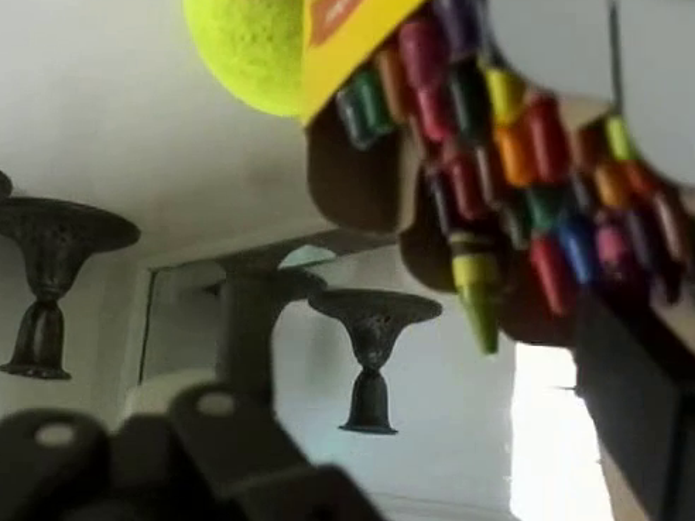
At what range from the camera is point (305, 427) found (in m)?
0.73

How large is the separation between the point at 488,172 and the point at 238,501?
2.55 inches

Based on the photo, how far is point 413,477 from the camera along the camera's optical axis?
2.548 feet

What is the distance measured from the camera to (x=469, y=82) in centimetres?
13.6

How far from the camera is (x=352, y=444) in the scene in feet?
2.44

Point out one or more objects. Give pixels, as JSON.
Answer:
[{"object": "yellow-green crayon", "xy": [476, 292]}]

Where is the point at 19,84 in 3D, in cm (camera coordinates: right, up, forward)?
(-13.0, 7.0, 39.8)

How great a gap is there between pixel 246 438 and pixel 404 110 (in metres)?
0.06

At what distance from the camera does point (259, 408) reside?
0.12 meters

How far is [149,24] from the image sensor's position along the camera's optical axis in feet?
1.13

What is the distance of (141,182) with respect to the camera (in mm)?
505

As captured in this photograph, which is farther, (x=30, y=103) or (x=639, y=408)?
(x=30, y=103)

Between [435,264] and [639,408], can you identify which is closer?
[639,408]

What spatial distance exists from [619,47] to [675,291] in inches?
1.45

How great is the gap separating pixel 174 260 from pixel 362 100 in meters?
0.47

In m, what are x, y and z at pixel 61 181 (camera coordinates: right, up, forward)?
(-0.144, 0.040, 0.508)

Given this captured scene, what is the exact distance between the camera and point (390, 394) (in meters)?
0.77

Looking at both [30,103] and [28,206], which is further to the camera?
[28,206]
